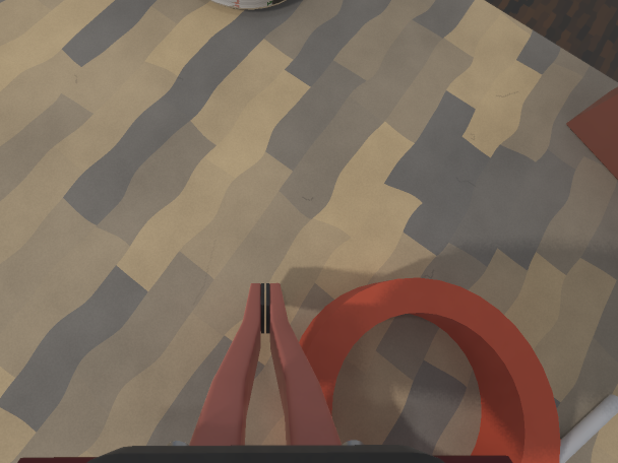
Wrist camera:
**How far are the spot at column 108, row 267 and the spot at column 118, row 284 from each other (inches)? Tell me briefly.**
Approximately 0.4 inches.

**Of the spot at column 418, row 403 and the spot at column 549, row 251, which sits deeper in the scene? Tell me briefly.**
The spot at column 549, row 251 sits farther back.

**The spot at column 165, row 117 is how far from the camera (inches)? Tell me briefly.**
6.5 inches from the camera.

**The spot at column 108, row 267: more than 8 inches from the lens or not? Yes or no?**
No

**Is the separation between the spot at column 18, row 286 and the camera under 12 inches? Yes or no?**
Yes

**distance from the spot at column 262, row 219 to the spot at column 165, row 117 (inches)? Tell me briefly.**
My estimate is 3.0 inches.

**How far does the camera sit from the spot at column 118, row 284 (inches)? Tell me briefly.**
Looks like 5.6 inches.

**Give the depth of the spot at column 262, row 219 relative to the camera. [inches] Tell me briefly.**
6.4 inches or so.

